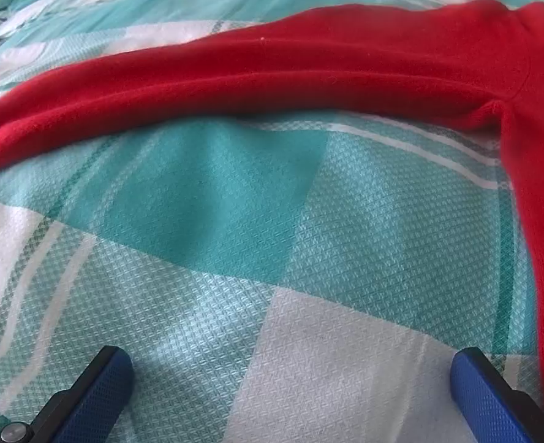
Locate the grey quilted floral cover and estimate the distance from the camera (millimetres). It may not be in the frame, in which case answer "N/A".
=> N/A
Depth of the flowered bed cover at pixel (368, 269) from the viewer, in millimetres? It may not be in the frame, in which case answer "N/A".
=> N/A
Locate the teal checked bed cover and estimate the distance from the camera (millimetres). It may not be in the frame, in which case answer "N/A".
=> (233, 265), 108 millimetres
